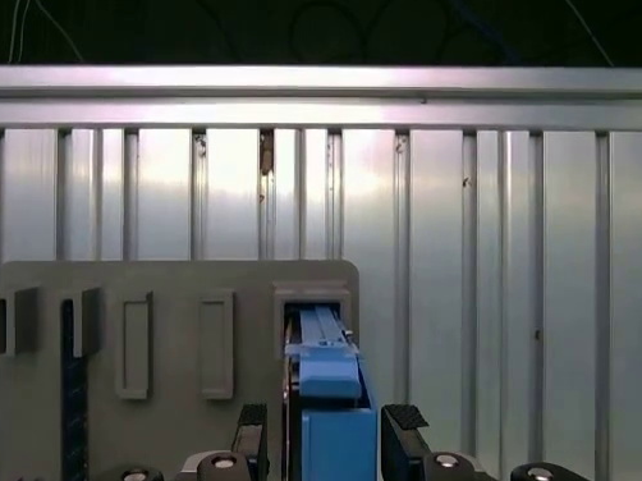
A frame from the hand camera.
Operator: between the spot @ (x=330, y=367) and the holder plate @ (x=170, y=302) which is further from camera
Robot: the holder plate
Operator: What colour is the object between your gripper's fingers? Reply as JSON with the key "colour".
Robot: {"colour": "blue"}
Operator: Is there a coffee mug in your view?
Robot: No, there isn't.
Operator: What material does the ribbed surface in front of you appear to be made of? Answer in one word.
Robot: Metal
